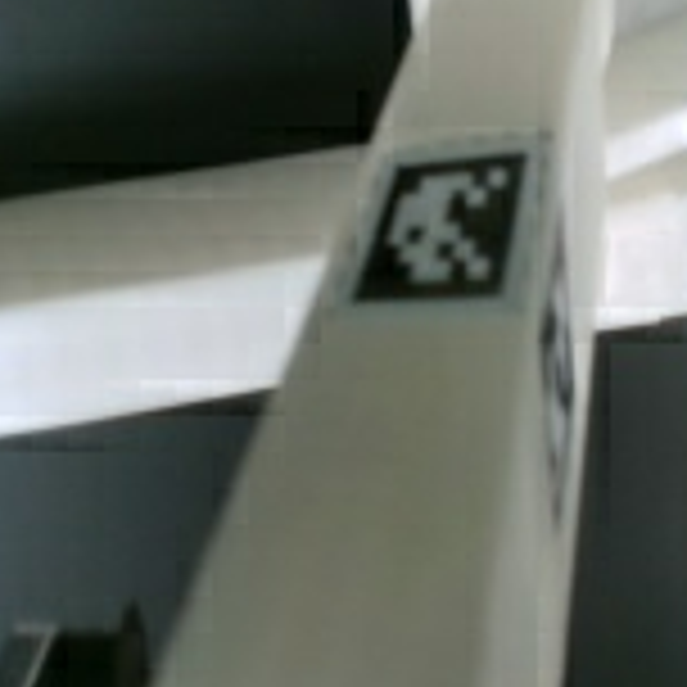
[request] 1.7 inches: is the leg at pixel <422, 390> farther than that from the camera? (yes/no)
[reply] Yes.
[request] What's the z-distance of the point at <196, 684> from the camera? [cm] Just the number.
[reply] 7.1
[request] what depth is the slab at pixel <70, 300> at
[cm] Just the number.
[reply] 17.3
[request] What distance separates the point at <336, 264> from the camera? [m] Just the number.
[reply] 0.100
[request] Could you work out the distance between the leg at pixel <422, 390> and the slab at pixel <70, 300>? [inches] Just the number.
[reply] 4.5
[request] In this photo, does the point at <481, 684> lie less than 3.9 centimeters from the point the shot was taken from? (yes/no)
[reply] No.
